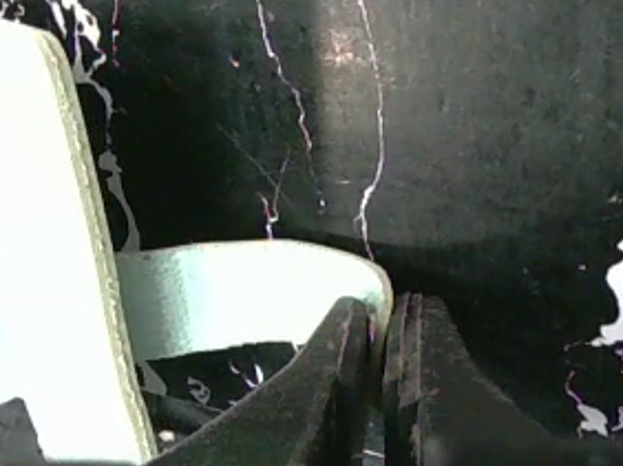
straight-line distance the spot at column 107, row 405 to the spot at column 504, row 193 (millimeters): 90
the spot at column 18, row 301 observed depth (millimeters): 191
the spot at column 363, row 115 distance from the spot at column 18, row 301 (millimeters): 90
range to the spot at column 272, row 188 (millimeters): 160
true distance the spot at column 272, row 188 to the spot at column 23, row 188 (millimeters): 49
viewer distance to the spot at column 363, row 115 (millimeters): 143
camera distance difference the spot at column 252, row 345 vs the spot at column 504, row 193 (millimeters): 46
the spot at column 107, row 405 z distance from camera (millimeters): 176
